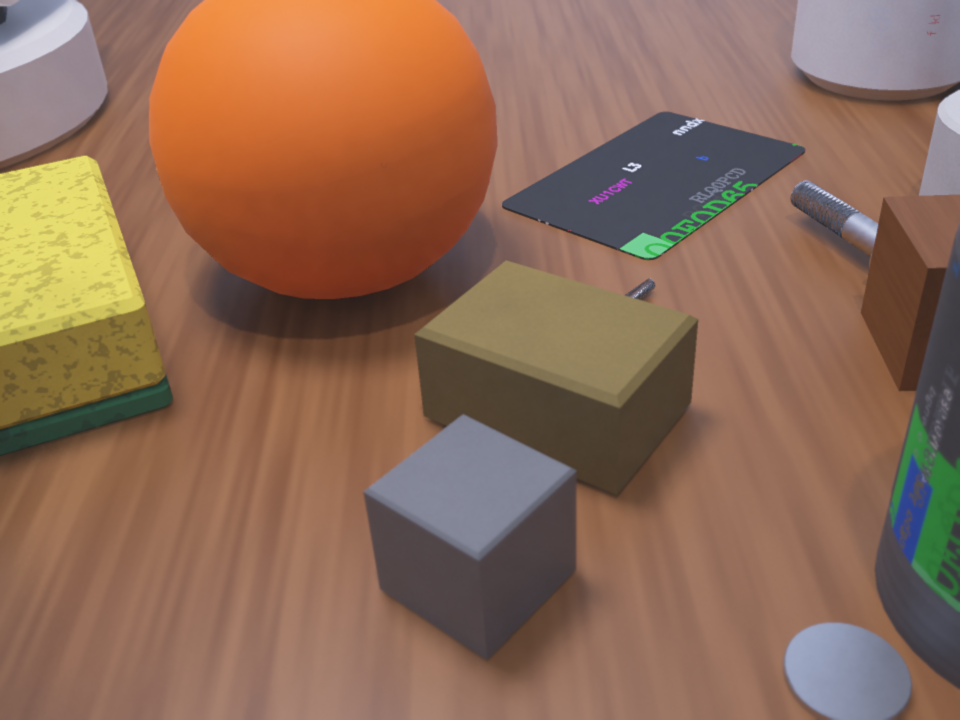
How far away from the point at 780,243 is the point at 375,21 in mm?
123

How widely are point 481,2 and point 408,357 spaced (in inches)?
10.89

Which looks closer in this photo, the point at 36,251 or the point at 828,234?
the point at 36,251

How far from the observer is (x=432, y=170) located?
0.220 metres

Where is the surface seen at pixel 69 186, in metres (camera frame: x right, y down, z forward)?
(-0.104, -0.044, 0.256)

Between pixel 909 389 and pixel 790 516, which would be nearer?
pixel 790 516

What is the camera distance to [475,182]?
23.4cm

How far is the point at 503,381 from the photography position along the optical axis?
19.5 centimetres

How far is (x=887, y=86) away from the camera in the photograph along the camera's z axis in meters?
0.334

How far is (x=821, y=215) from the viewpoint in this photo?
0.863 ft

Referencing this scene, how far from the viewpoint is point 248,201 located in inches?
8.45

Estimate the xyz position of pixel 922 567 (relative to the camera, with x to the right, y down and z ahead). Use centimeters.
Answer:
(6.8, 3.2, 15.4)

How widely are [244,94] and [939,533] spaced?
154 mm

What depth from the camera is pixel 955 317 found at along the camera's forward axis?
136 mm

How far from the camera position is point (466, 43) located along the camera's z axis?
233 millimetres

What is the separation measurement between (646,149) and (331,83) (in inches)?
5.51

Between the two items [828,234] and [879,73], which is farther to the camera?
[879,73]

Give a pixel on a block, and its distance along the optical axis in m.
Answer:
[560, 369], 0.188 m
